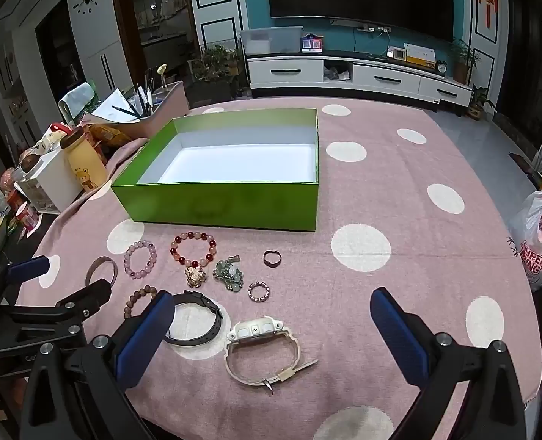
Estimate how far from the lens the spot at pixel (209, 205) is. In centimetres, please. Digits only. 26.7
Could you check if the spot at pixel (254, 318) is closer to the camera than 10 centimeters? No.
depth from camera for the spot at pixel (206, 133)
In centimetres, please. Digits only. 41.7
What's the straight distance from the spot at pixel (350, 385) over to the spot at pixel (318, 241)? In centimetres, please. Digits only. 16.4
